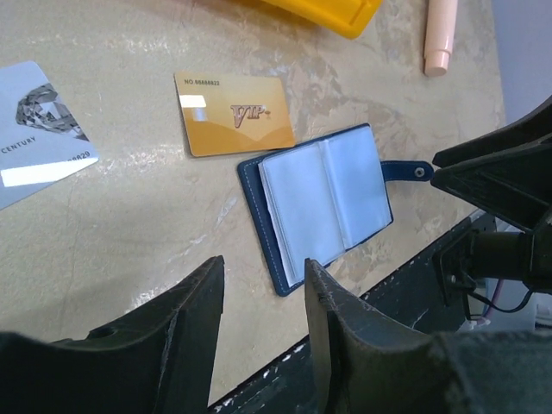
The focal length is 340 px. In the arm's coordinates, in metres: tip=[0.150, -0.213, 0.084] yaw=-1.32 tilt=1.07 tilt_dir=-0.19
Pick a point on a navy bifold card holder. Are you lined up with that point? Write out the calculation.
Navy bifold card holder: pixel (316, 197)
Where the gripper would land, going straight down: (189, 256)
Error right in the picture ≈ 0.101 m
Error up in the picture ≈ 0.043 m
Picture right, in the arm's axes = (cos(yaw), sin(yaw)) = (cos(-1.32), sin(-1.32)) = (0.248, -0.969)
Picture up, in the arm's axes = (-sin(yaw), cos(yaw)) = (0.969, 0.248)
Move = error right × picture right + error up × picture up = 0.101 × (0.248, -0.969) + 0.043 × (0.969, 0.248) = (0.067, -0.087) m
Goal = tip + move = (0.150, -0.213) + (0.067, -0.087) = (0.217, -0.300) m
Distance to move = √(0.067² + (-0.087)²) = 0.110 m
Lined up (within 0.02 m)? 0.110 ≥ 0.02, so no
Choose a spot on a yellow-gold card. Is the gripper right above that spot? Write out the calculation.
Yellow-gold card: pixel (235, 114)
Where the gripper would land, going straight down: (189, 256)
Error right in the picture ≈ 0.029 m
Error up in the picture ≈ 0.096 m
Picture right, in the arm's axes = (cos(yaw), sin(yaw)) = (cos(-1.32), sin(-1.32)) = (0.248, -0.969)
Picture up, in the arm's axes = (-sin(yaw), cos(yaw)) = (0.969, 0.248)
Move = error right × picture right + error up × picture up = 0.029 × (0.248, -0.969) + 0.096 × (0.969, 0.248) = (0.100, -0.004) m
Goal = tip + move = (0.150, -0.213) + (0.100, -0.004) = (0.250, -0.217) m
Distance to move = √(0.100² + (-0.004)²) = 0.100 m
Lined up (within 0.02 m)? 0.100 ≥ 0.02, so no
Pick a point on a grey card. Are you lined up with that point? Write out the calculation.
Grey card: pixel (45, 147)
Where the gripper would land, going straight down: (189, 256)
Error right in the picture ≈ -0.077 m
Error up in the picture ≈ 0.055 m
Picture right, in the arm's axes = (cos(yaw), sin(yaw)) = (cos(-1.32), sin(-1.32)) = (0.248, -0.969)
Picture up, in the arm's axes = (-sin(yaw), cos(yaw)) = (0.969, 0.248)
Move = error right × picture right + error up × picture up = -0.077 × (0.248, -0.969) + 0.055 × (0.969, 0.248) = (0.034, 0.088) m
Goal = tip + move = (0.150, -0.213) + (0.034, 0.088) = (0.184, -0.125) m
Distance to move = √(0.034² + 0.088²) = 0.094 m
Lined up (within 0.02 m)? 0.094 ≥ 0.02, so no
